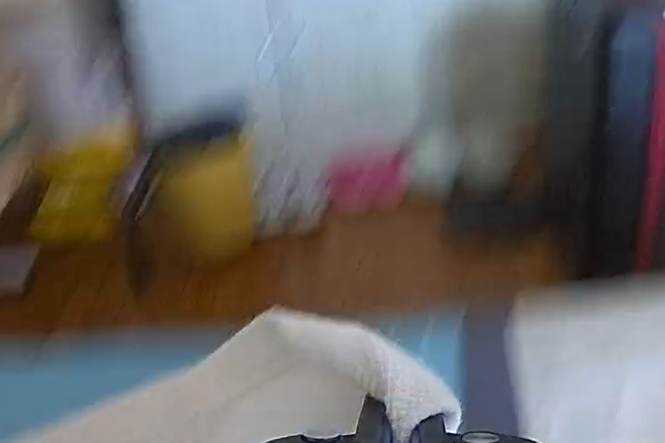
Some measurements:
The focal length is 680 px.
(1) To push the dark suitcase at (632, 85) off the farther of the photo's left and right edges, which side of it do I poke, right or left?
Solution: Right
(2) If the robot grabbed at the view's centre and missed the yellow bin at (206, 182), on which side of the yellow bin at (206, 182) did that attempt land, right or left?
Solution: Right
